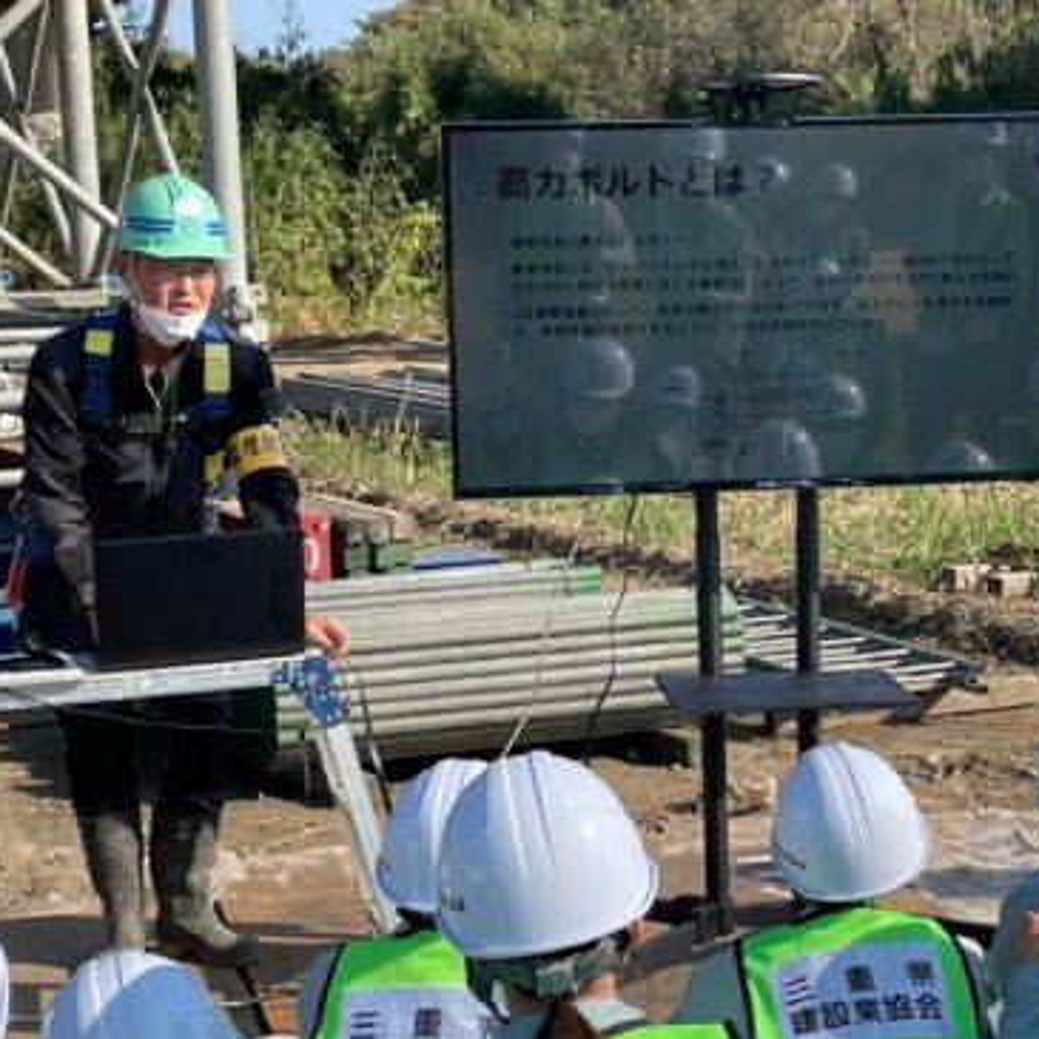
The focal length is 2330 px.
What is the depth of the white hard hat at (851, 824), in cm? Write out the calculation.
Opposite edges: (850, 743), (850, 904)
Actual size ≈ 27.8 cm
Apparent size = 904 − 743 = 161 px
Depth = focal length × actual size ÷ apparent size = 2330 × 27.8 ÷ 161 = 402.3 cm
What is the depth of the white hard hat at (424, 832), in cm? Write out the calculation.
Opposite edges: (453, 758), (398, 910)
Actual size ≈ 29.9 cm
Apparent size = √((453 − 398)² + (910 − 758)²) = 162 px
Depth = focal length × actual size ÷ apparent size = 2330 × 29.9 ÷ 162 = 430.0 cm
